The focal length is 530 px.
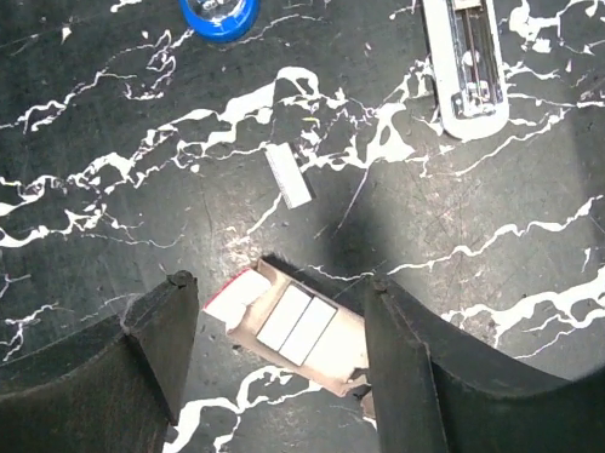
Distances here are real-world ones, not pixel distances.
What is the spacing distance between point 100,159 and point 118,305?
0.076 meters

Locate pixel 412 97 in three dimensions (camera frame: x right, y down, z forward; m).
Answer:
(0.052, -0.061, 0.248)

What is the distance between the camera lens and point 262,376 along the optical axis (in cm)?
26.6

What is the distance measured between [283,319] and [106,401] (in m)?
0.177

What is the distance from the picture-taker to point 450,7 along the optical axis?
22.1 centimetres

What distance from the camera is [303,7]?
0.252 m

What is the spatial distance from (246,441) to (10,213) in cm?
17.2

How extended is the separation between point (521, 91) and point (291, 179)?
115 millimetres

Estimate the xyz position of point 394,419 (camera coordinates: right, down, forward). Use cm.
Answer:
(1.7, 3.6, 9.7)

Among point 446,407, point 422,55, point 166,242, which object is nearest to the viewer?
point 446,407

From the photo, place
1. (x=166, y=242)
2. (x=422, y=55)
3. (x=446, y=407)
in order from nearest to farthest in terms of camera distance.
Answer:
(x=446, y=407), (x=422, y=55), (x=166, y=242)

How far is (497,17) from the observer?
0.788 ft

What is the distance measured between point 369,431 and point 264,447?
0.054 metres

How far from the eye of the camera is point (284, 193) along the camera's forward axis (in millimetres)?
256

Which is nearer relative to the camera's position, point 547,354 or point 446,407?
point 446,407

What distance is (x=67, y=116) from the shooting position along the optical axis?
27.1cm

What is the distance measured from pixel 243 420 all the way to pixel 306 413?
3.3cm

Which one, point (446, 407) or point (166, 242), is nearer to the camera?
point (446, 407)

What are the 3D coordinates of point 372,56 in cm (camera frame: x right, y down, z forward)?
(3.3, -8.1, 24.9)

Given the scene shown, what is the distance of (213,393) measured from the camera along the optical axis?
0.270 metres

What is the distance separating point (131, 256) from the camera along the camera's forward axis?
0.271 meters

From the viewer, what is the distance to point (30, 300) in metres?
0.280

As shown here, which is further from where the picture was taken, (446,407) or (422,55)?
(422,55)
